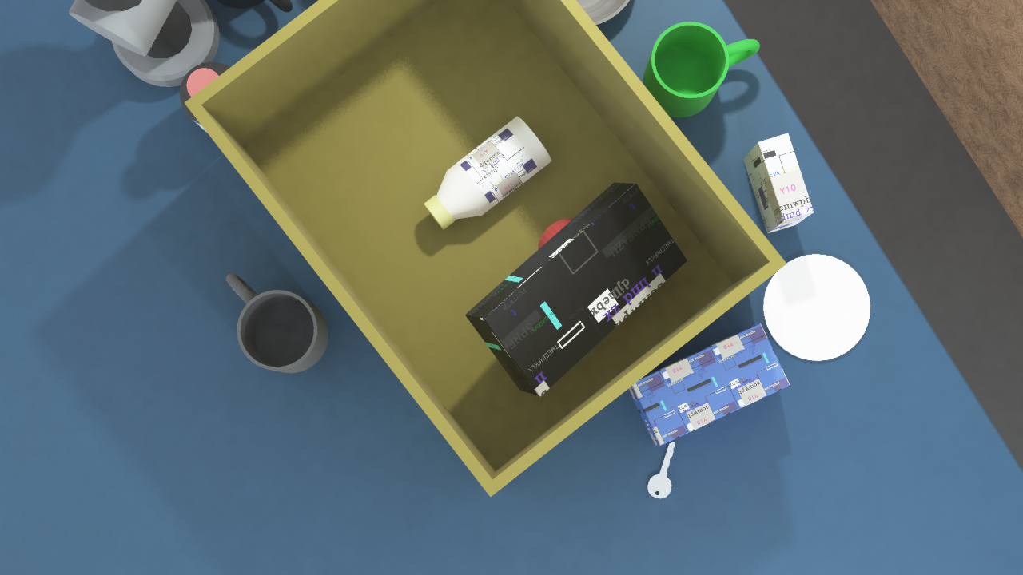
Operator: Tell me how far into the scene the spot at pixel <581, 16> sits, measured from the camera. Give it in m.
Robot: 1.33 m
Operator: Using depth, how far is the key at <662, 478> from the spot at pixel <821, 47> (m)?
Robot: 0.96 m
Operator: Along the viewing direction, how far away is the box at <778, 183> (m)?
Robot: 1.44 m
